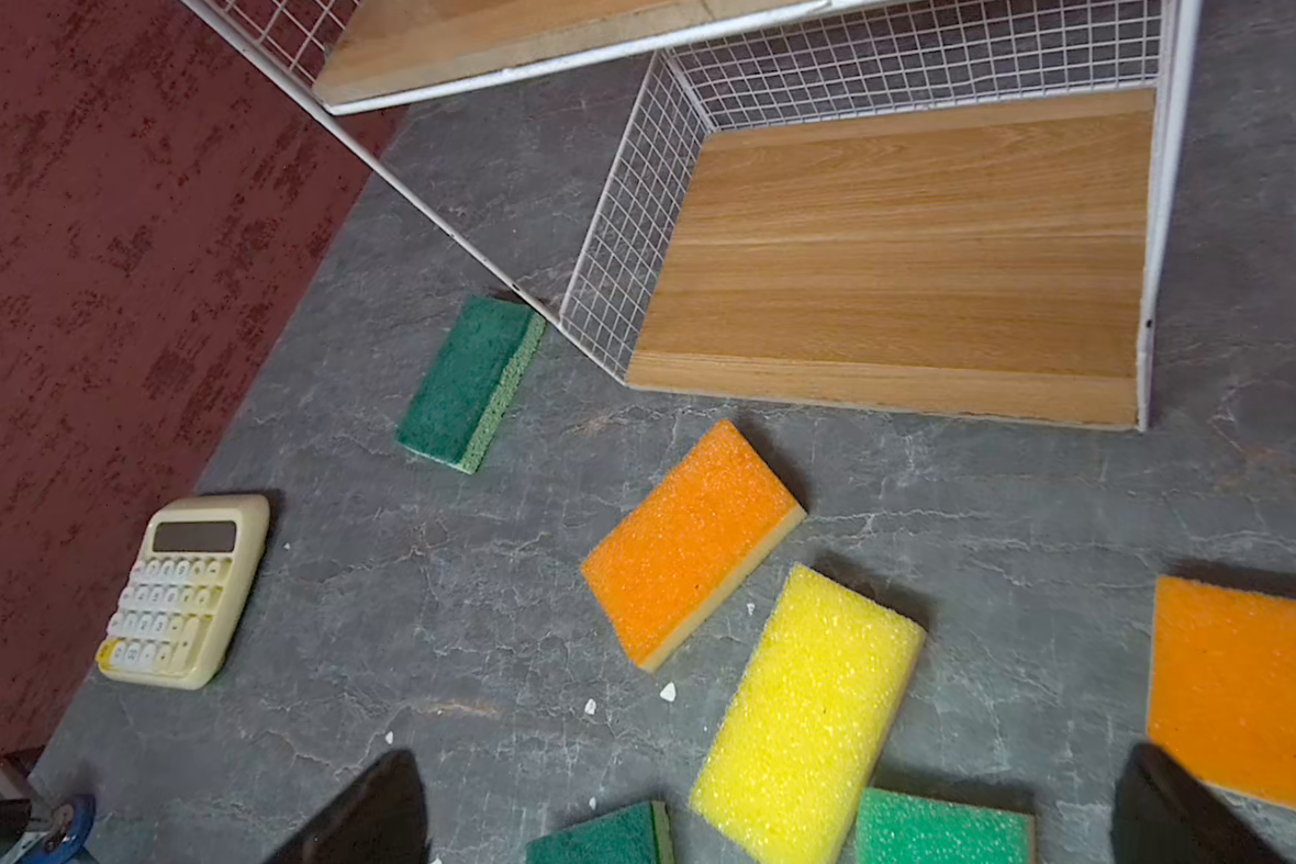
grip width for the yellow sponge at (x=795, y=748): 6.8 cm
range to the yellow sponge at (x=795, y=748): 32.9 cm
